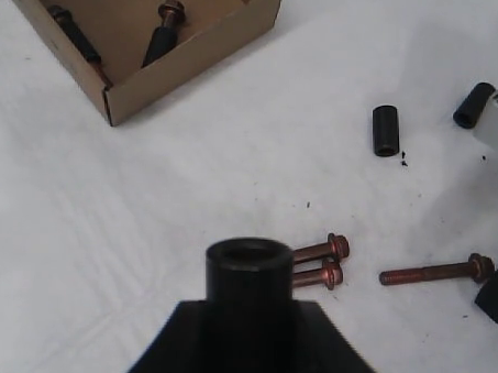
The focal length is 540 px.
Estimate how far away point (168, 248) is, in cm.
34.0
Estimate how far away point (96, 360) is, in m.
0.314
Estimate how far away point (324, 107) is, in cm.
38.8
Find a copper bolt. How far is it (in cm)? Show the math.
Location: (335, 250)
Edges: (299, 249), (349, 246)
Size in the image = sqrt((349 - 299)**2 + (249 - 246)**2) = 50 px
True size ~ 3.1 cm
Depth = focal length * true size / size in the image = 540 * 3.1 / 50 = 33.5 cm
